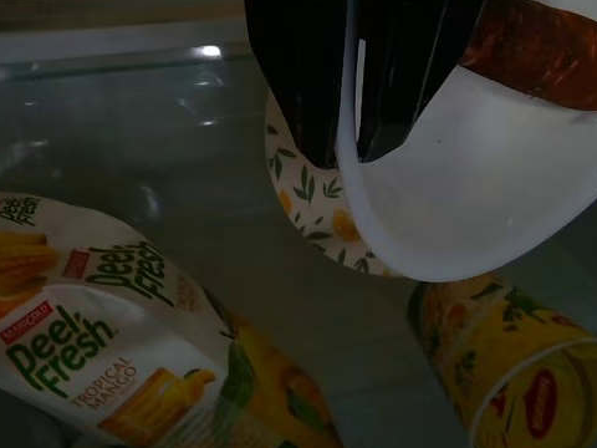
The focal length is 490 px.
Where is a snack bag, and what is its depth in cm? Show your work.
Location: (45, 293)
Endpoints: (78, 426), (168, 262)
Apparent size = sqrt((168 - 78)^2 + (426 - 262)^2) = 187 px
Physical size: about 5.7 cm
Depth = focal length * physical size / apparent size = 490 * 5.7 / 187 = 14.9 cm
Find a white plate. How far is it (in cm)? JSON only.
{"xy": [495, 168], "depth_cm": 14.9}
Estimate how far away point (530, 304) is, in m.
0.188
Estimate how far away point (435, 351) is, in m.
0.200
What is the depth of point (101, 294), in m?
0.142
